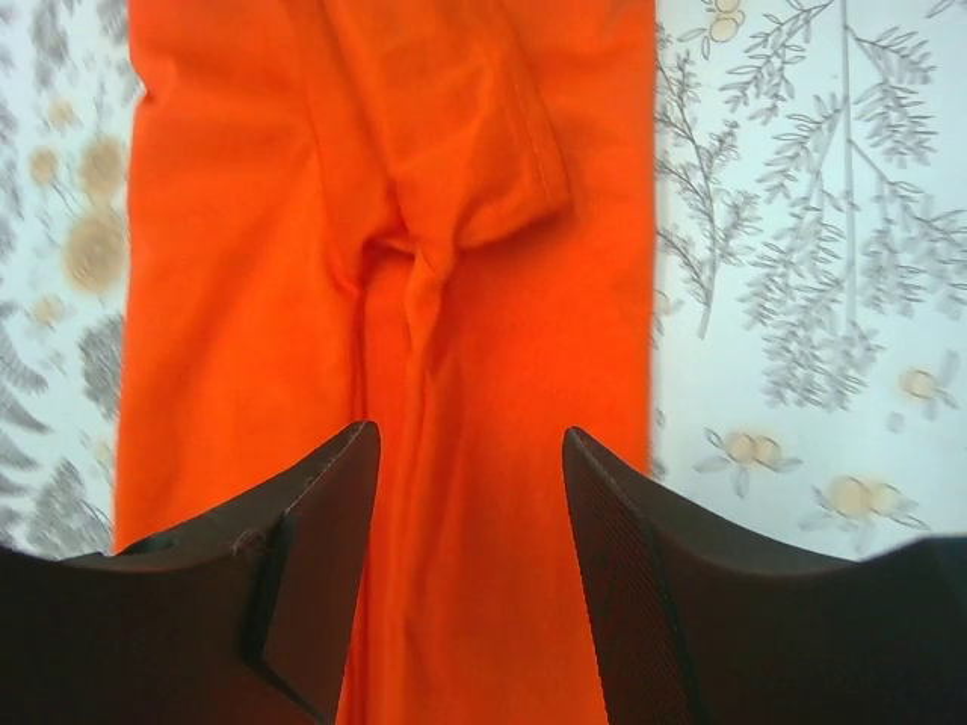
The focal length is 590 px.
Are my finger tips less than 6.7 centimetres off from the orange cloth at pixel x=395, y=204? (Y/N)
N
